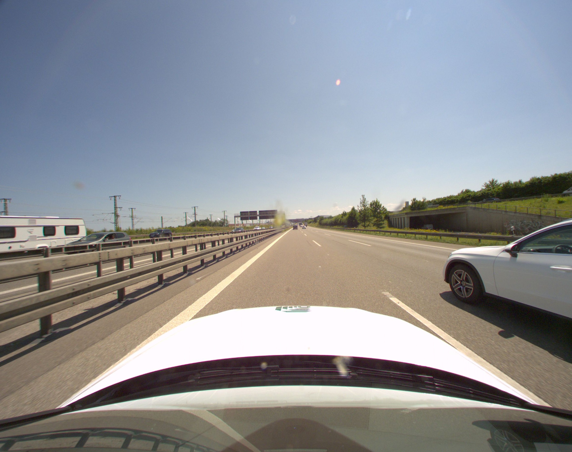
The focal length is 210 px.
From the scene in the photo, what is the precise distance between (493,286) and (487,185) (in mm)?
87348

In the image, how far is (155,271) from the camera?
16.4 feet

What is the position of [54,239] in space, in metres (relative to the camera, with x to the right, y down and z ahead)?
(-16.12, 0.99, 14.65)

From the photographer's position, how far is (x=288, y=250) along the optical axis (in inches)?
536

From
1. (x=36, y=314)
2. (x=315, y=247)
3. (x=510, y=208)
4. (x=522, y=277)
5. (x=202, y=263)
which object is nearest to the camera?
(x=36, y=314)

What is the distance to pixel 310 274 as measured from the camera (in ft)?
22.1

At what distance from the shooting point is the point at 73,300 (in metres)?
3.07

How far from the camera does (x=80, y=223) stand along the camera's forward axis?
16.5 metres

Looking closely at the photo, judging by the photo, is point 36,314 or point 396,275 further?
point 396,275

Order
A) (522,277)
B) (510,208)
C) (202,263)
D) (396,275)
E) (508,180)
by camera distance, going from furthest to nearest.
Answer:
1. (508,180)
2. (510,208)
3. (202,263)
4. (396,275)
5. (522,277)

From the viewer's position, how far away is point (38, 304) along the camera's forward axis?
2.73 m

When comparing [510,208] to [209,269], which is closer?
[209,269]

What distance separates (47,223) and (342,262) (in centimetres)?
1917

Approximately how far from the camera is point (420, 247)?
547 inches

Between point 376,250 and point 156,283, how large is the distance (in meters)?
11.1

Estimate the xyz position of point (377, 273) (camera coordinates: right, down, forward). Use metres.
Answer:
(2.74, 1.50, 6.69)

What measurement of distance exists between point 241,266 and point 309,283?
11.2 feet

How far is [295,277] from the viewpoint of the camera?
6.28 meters

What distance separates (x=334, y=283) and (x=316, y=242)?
13714 millimetres

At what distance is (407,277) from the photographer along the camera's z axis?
20.2 ft

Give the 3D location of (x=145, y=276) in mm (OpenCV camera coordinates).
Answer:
(-3089, 1097, 4561)

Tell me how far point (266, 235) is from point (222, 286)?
65.3ft

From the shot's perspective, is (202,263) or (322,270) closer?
(322,270)
